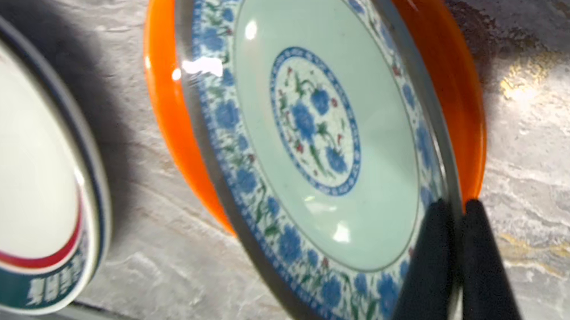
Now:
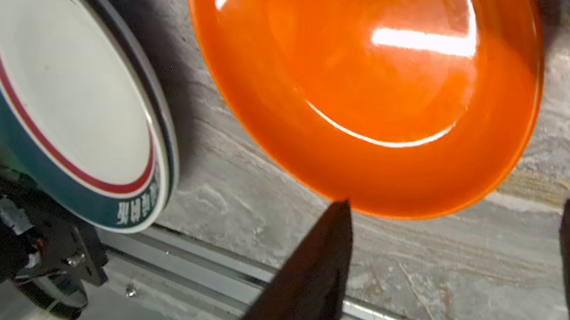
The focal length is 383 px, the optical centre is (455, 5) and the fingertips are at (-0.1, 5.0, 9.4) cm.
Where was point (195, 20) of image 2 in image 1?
[145, 84]
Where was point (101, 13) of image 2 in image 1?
[35, 71]
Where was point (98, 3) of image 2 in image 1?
[31, 61]
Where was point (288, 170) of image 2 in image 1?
[234, 234]
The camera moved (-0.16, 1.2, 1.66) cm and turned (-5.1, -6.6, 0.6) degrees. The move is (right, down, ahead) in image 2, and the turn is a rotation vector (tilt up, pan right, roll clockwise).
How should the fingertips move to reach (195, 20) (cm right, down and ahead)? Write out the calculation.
Match in image 1: (145, 84)
Lens distortion: small, but non-square pixels can throw off triangulation
Depth by eye ≈ 16.6 cm
Right of the camera = (x - centre x) × depth / focal length = (195 - 455) × 16.6 / 383 = -11.3 cm
Down from the camera = (y - centre y) × depth / focal length = (20 - 5) × 16.6 / 383 = 0.7 cm
Offset = (right, down, depth) - fingertips = (-11.3, 0.7, 16.6) - (-0.1, 5.0, 9.4) = (-11.2, -4.3, 7.2) cm
Would closing now pinch that exact spot? no
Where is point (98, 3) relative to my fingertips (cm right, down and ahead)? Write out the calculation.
Match in image 1: (31, 61)
Lens distortion: small, but non-square pixels can throw off triangulation
Depth by eye ≈ 18.3 cm
Right of the camera = (x - centre x) × depth / focal length = (98 - 455) × 18.3 / 383 = -17.1 cm
Down from the camera = (y - centre y) × depth / focal length = (3 - 5) × 18.3 / 383 = -0.1 cm
Offset = (right, down, depth) - fingertips = (-17.1, -0.1, 18.3) - (-0.1, 5.0, 9.4) = (-17.0, -5.1, 8.9) cm
Would closing now pinch that exact spot? no
